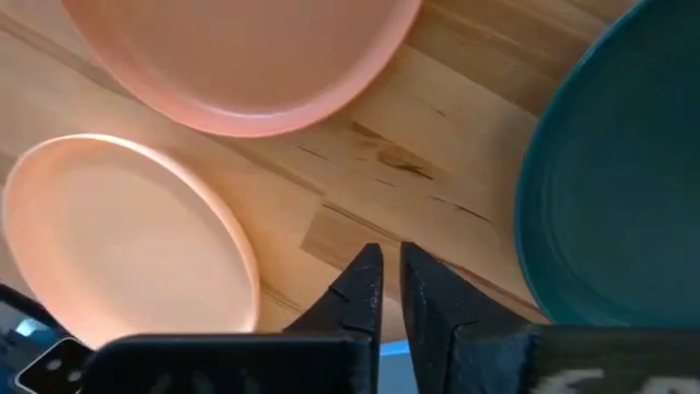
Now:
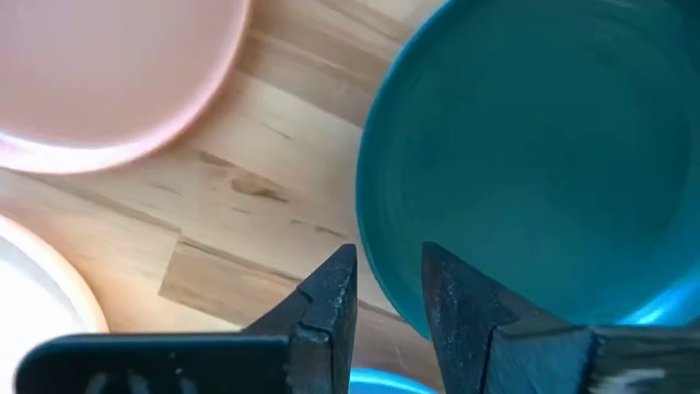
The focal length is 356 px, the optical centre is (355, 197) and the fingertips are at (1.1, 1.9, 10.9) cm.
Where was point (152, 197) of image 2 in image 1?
[305, 162]
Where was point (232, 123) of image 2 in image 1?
[389, 97]
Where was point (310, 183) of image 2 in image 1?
[458, 162]
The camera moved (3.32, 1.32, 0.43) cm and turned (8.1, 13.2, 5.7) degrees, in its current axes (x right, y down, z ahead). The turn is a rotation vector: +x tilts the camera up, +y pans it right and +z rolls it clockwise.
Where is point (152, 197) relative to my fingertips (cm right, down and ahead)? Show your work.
Same point in image 1: (305, 162)
Lens distortion: small
Without the rotation = (305, 162) rotated by (-8.1, -13.2, -5.7) degrees = (216, 222)
Parallax in x = 216 − 152 = 64 px
Pixels from centre = 216 − 355 = -139 px
Depth = (focal length × move right − pixels from centre × move ahead) ÷ parallax = (356 × 3.32 − (-139) × 0.43) ÷ 64 = (1181.92 − (-59.77)) ÷ 64 = 1241.69 ÷ 64 = 19.4 cm
Right of the camera = (x − centre x) × depth ÷ focal length = (152 − 355) × 19.4 ÷ 356 = -11.1 cm
Down from the camera = (y − centre y) × depth ÷ focal length = (197 − 197) × 19.4 ÷ 356 = 0.0 cm
From the fingertips = (right, down, depth) − fingertips = (-11.1, 0.0, 19.4) − (1.1, 1.9, 10.9) = (-12.2, -1.9, 8.5) cm
Would closing now pinch that exact spot? no
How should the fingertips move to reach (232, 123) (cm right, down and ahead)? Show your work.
Same point in image 1: (389, 97)
Lens distortion: small
Without the rotation = (389, 97) rotated by (-8.1, -13.2, -5.7) degrees = (299, 150)
Parallax in x = 299 − 232 = 67 px
Pixels from centre = 299 − 355 = -56 px
Depth = (focal length × move right − pixels from centre × move ahead) ÷ parallax = (356 × 3.32 − (-56) × 0.43) ÷ 67 = (1181.92 − (-24.08)) ÷ 67 = 1206 ÷ 67 = 18.0 cm
Right of the camera = (x − centre x) × depth ÷ focal length = (232 − 355) × 18.0 ÷ 356 = -6.2 cm
Down from the camera = (y − centre y) × depth ÷ focal length = (123 − 197) × 18.0 ÷ 356 = -3.7 cm
From the fingertips = (right, down, depth) − fingertips = (-6.2, -3.7, 18.0) − (1.1, 1.9, 10.9) = (-7.3, -5.6, 7.1) cm
Would closing now pinch that exact spot? no
